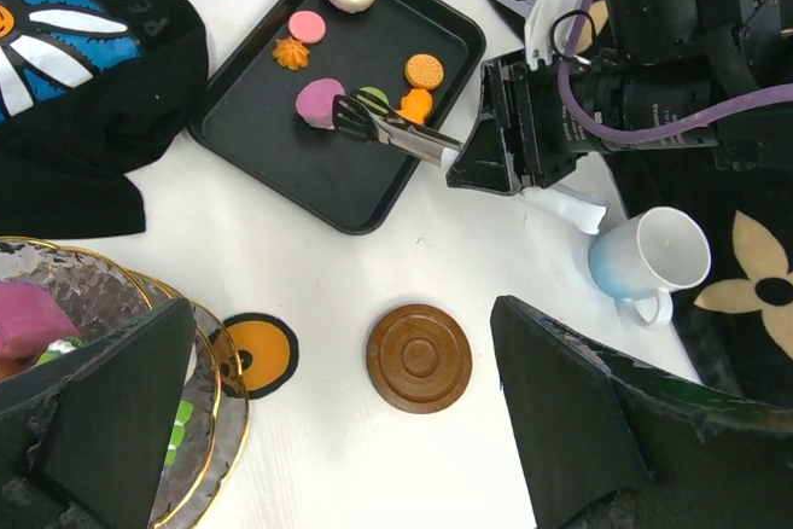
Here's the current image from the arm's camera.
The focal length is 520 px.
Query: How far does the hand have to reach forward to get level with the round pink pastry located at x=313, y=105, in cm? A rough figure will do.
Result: 39
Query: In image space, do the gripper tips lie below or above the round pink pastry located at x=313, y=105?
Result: below
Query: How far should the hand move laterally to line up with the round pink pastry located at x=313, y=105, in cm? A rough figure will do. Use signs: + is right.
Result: -3
